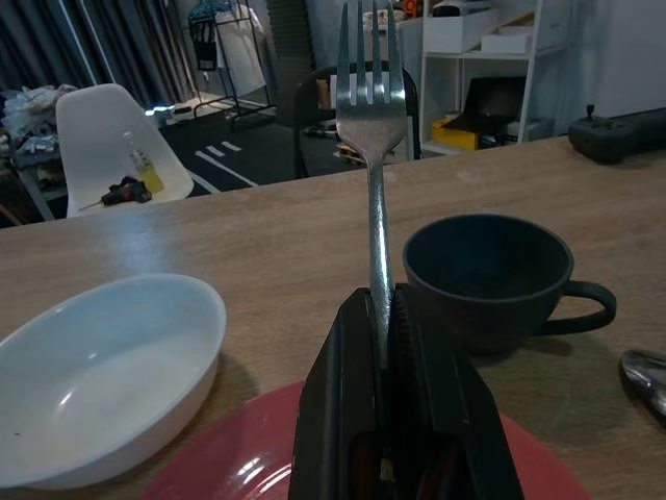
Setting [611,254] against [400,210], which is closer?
[611,254]

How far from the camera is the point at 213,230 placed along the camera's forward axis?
461 mm

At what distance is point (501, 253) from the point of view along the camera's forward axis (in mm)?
281

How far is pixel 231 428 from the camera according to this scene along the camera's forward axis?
8.33 inches

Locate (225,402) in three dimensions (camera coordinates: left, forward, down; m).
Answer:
(0.062, 0.241, 0.090)

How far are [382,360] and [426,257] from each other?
18.6 centimetres

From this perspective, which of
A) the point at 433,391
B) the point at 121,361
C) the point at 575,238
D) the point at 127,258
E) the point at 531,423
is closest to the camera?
the point at 433,391

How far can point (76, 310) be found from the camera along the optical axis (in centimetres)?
28.1

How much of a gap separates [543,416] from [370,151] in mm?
169

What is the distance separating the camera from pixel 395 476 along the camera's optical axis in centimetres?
7.4

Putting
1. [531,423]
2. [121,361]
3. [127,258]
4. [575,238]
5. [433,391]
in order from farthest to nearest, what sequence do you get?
[127,258], [575,238], [121,361], [531,423], [433,391]

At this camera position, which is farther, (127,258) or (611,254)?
(127,258)

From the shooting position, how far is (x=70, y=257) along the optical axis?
446 mm

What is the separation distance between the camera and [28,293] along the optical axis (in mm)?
392

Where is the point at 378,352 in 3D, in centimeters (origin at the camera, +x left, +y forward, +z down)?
(-0.9, 8.6, 2.2)

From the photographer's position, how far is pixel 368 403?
6.7 cm

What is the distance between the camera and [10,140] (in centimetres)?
179.7

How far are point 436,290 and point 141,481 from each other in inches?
6.90

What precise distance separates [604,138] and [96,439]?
21.25 inches

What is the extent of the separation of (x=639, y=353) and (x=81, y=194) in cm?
150.2

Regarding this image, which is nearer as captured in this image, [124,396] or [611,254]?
[124,396]

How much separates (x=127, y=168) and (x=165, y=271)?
1141 millimetres

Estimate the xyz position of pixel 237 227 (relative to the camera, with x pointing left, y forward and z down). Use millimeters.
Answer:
(104, 461, -20)
